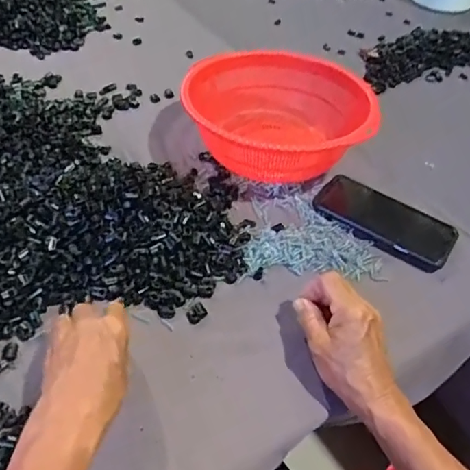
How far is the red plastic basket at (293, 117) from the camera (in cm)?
62.7
